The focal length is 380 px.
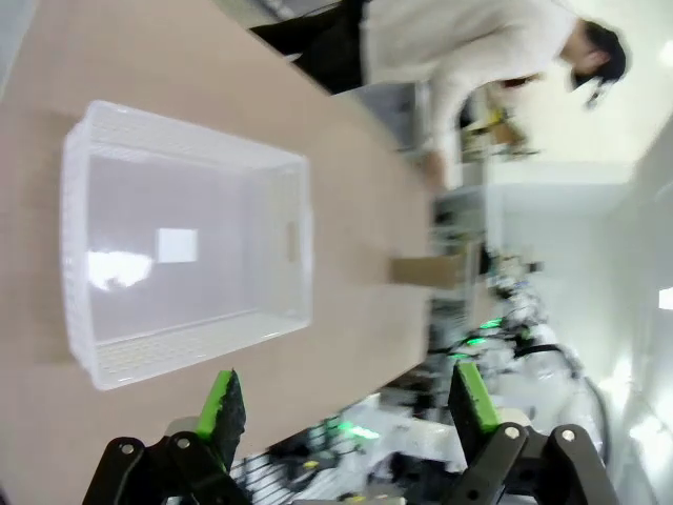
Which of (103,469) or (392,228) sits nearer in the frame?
(103,469)

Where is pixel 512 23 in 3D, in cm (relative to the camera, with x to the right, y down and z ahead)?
(43.1, -57.0, 73.4)

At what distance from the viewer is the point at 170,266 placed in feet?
1.212

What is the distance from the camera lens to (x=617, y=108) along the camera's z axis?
302.8 centimetres

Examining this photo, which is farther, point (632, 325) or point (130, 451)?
point (632, 325)

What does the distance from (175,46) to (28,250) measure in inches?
10.34

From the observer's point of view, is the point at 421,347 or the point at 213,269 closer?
the point at 213,269

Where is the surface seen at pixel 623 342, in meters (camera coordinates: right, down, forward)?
(3.429, 1.008, 3.556)

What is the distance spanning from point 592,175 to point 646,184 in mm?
658

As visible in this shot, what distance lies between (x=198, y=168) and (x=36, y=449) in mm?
334

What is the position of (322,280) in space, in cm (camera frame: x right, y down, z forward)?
(-2.2, 3.7, 62.9)

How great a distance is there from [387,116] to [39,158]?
3.238 meters

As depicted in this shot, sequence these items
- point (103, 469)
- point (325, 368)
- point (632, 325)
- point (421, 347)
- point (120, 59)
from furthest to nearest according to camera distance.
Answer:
point (632, 325), point (421, 347), point (325, 368), point (120, 59), point (103, 469)

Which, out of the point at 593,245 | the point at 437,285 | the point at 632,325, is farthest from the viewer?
the point at 593,245

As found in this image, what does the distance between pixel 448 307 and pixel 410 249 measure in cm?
199.0

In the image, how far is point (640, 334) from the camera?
3130 millimetres

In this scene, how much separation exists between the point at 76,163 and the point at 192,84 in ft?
0.667

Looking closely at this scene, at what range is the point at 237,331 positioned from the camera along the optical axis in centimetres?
40.2

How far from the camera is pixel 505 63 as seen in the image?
775 mm

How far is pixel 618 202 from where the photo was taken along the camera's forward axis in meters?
3.616

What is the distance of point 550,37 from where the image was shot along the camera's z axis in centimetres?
72.6

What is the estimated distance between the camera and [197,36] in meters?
0.374

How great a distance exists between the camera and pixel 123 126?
0.266 metres
